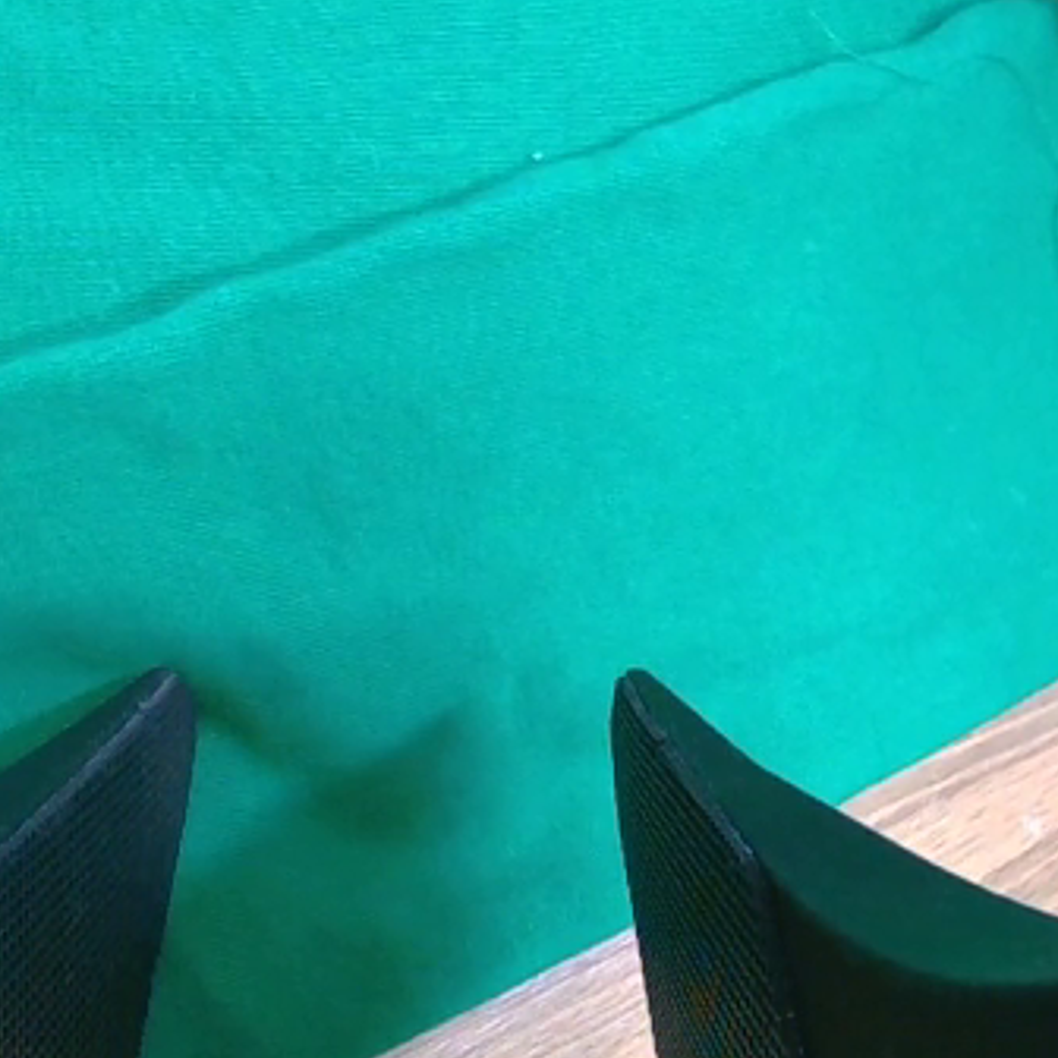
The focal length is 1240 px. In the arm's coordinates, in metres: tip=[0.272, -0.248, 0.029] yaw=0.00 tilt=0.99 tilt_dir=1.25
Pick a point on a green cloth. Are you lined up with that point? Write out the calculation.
Green cloth: pixel (398, 262)
Going straight down, the gripper lands at: (351, 695)
Gap right in the picture: about 0.006 m
Gap up in the picture: about 0.057 m
Picture right, in the arm's axes = (cos(yaw), sin(yaw)) = (cos(0.00), sin(0.00)) = (1.000, 0.000)
Picture up, in the arm's axes = (-sin(yaw), cos(yaw)) = (0.000, 1.000)
Move = gap right * picture right + gap up * picture up = 0.006 * (1.000, 0.000) + 0.057 * (0.000, 1.000) = (0.006, 0.057) m
New position = tip + move = (0.272, -0.248) + (0.006, 0.057) = (0.278, -0.191) m
Length of the move = sqrt(0.006^2 + 0.057^2) = 0.057 m
Lined up (within 0.02 m)? 0.057 >= 0.02, so no
